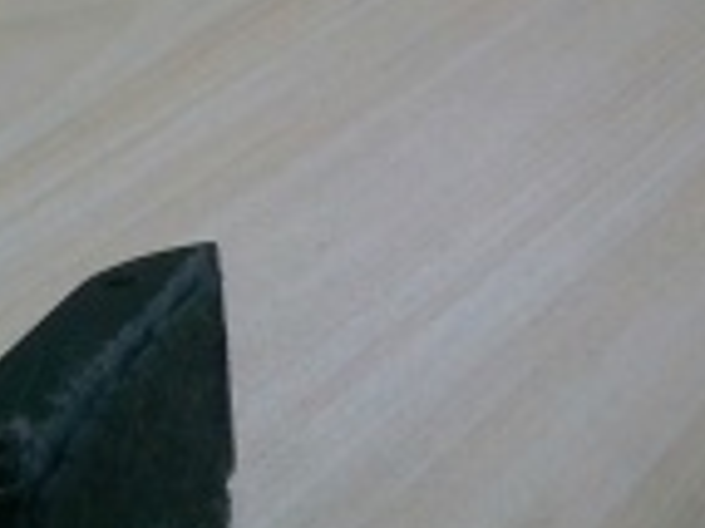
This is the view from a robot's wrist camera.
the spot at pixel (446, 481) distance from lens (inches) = 6.2
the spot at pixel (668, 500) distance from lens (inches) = 6.1
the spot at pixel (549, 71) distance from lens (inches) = 8.3
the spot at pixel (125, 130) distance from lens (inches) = 7.6
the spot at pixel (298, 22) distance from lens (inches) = 8.4
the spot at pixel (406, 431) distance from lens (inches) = 6.4
